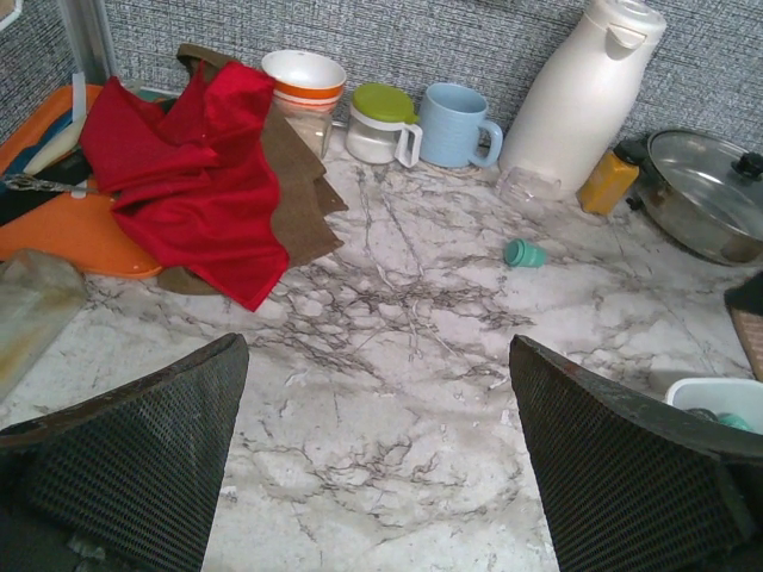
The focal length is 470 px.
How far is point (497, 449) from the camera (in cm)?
42.5
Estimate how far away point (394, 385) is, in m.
0.445
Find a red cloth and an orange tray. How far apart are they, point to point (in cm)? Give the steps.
Red cloth: at (188, 169), depth ≈ 48.7 cm
Orange tray: at (75, 229), depth ≈ 47.3 cm
Offset in the image plane ≈ 12.8 cm
Depth offset = 48.7 - 47.3 = 1.4 cm
Total distance = sqrt(offset in the image plane^2 + depth offset^2) = sqrt(12.8^2 + 1.4^2) = 12.9 cm
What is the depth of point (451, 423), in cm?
43.2
